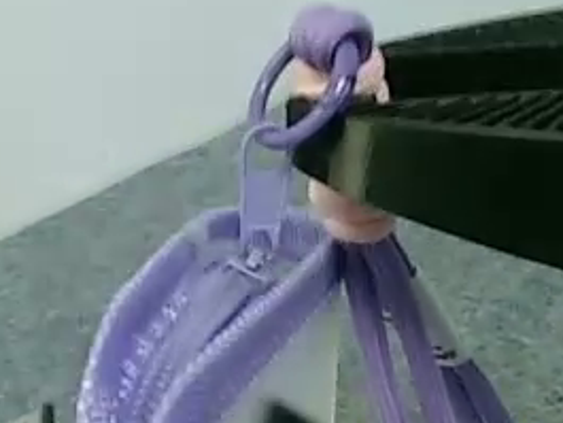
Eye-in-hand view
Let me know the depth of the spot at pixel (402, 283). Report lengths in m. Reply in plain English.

From the viewpoint of this photo, the spot at pixel (402, 283) is 0.198m away.

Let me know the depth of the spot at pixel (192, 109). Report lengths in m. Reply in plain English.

From the viewpoint of this photo, the spot at pixel (192, 109) is 0.791m away.

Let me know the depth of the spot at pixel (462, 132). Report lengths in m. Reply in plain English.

From the viewpoint of this photo, the spot at pixel (462, 132) is 0.153m away.

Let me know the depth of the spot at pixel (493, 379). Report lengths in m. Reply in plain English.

From the viewpoint of this photo, the spot at pixel (493, 379) is 0.498m away.

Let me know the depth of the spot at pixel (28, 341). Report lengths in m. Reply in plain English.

From the viewpoint of this photo, the spot at pixel (28, 341) is 0.540m away.

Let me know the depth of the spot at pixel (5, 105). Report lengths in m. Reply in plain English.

From the viewpoint of this photo, the spot at pixel (5, 105) is 0.638m away.

